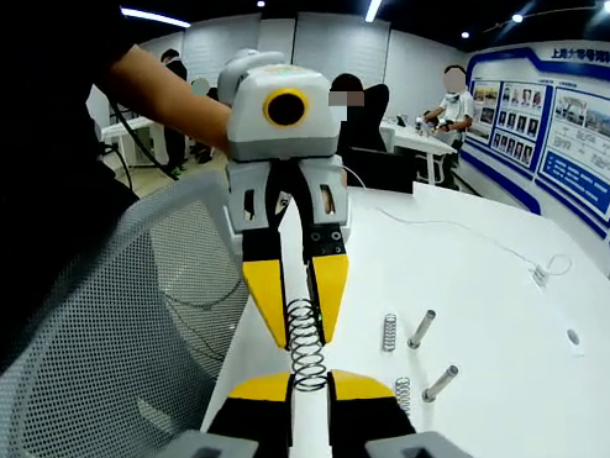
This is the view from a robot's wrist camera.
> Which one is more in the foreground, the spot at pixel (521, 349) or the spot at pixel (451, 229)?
Closer: the spot at pixel (521, 349)
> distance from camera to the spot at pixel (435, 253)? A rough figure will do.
19 in, roughly.
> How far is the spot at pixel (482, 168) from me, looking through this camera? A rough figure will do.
Somewhere near 126 in.
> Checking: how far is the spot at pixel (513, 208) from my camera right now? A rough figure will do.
It's 32 in away.
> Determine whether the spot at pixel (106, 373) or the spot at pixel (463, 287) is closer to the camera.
That's the spot at pixel (106, 373).
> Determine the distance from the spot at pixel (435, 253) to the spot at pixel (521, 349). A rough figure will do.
It comes to 10 in.
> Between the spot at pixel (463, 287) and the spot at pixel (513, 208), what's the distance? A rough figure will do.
Around 29 in, point to point.
